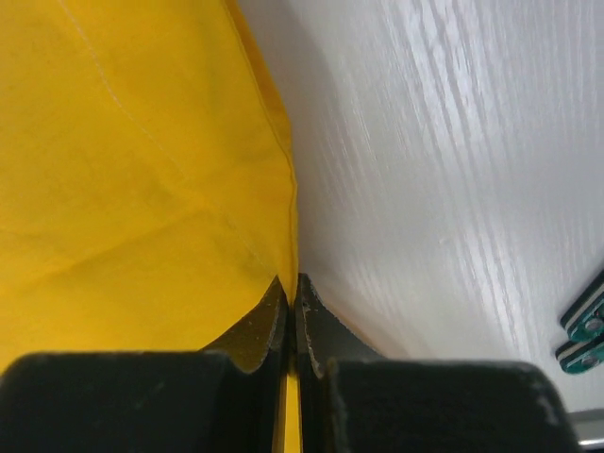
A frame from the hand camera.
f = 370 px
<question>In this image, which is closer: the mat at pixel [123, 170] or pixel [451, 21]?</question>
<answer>pixel [451, 21]</answer>
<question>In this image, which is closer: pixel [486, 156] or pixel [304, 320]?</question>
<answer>pixel [304, 320]</answer>
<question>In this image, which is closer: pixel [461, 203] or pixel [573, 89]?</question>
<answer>pixel [573, 89]</answer>
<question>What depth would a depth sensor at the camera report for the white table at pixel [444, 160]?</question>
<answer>12.1 cm</answer>
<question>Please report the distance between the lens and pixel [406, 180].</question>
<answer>12.5 cm</answer>
